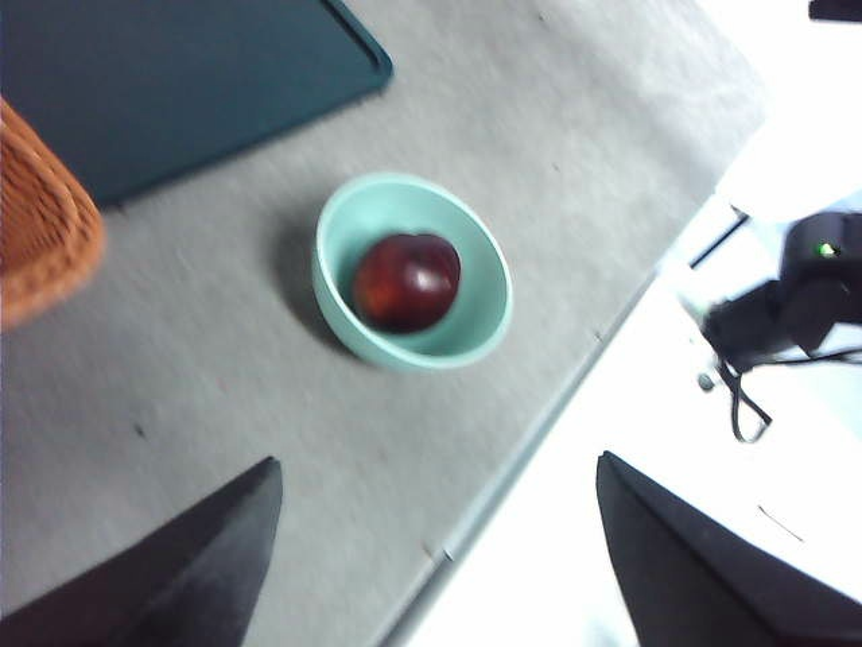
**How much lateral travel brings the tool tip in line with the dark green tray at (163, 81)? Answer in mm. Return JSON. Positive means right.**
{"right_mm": -167}

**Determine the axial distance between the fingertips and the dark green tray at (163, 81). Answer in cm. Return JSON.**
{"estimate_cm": 29.1}

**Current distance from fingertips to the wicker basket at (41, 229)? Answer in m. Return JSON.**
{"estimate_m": 0.223}

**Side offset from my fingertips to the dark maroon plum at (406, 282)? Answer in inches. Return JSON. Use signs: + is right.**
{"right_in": -0.8}

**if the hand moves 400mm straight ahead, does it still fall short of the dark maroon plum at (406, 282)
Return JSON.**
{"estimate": false}

